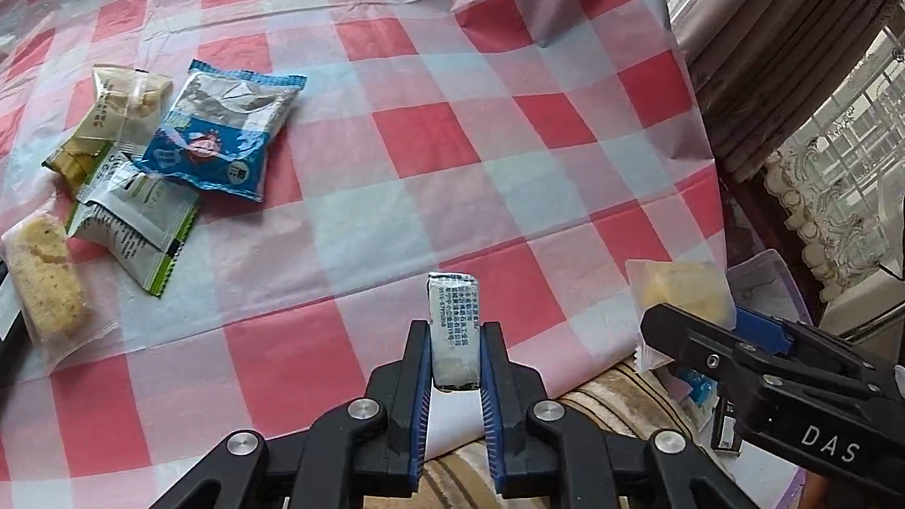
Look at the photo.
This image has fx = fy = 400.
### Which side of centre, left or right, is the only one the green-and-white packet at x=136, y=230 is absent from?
right

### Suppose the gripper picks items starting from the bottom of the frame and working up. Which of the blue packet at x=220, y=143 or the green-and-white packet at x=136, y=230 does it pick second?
the blue packet

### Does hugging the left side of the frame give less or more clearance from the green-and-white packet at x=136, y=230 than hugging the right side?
less

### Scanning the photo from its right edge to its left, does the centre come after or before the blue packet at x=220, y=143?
before

